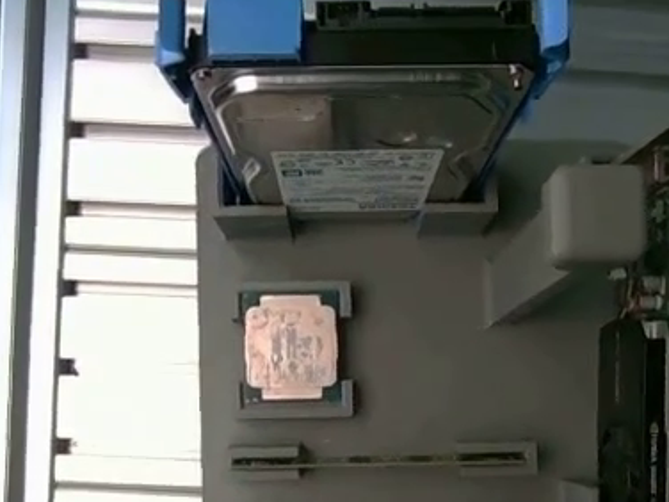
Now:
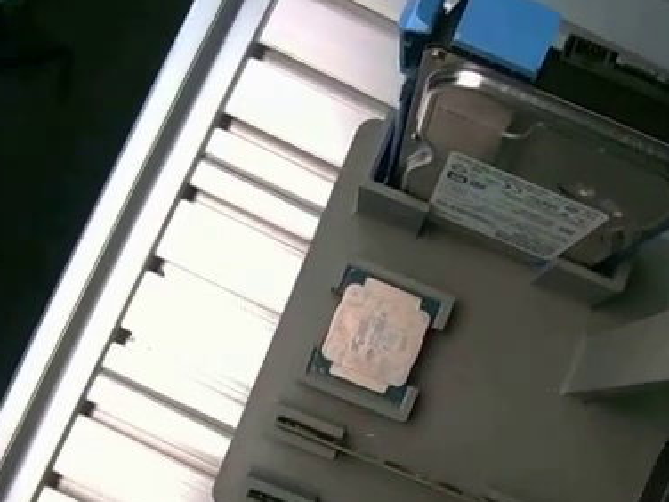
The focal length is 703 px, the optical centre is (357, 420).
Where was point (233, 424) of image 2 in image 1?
[198, 483]
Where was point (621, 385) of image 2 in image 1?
[528, 299]
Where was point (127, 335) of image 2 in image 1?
[67, 442]
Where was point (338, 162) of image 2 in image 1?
[192, 200]
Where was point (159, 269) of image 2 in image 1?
[71, 369]
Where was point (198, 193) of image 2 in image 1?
[77, 284]
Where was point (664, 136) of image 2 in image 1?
[445, 59]
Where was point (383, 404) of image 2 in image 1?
[325, 408]
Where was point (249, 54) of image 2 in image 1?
[68, 135]
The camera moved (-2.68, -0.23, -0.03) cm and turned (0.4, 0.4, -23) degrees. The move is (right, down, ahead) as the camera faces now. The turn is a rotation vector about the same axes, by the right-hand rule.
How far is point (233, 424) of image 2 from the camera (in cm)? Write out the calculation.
Same point in image 1: (198, 483)
Lens distortion: small
With the camera's turn undone = (198, 483) rotated by (-0.4, -0.4, 23) degrees = (180, 420)
Disparity in x = 180 - 233 = -53 px
Pixels from centre = 180 - 357 = -177 px
Depth = (focal length · move right - pixels from centre · move ahead) / disparity = (703 · (-2.68) - (-177) · (-0.03)) / (-53) = (-1884.04 - 5.31) / (-53) = -1889.35 / (-53) = 35.6 cm
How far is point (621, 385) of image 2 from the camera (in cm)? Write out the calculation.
Same point in image 1: (528, 299)
Lens distortion: small
With the camera's turn undone = (528, 299) rotated by (-0.4, -0.4, 23) degrees = (555, 379)
Disparity in x = 555 - 621 = -66 px
Pixels from centre = 555 - 357 = 198 px
Depth = (focal length · move right - pixels from centre · move ahead) / disparity = (703 · (-2.68) - 198 · (-0.03)) / (-66) = (-1884.04 - (-5.94)) / (-66) = -1878.1 / (-66) = 28.5 cm
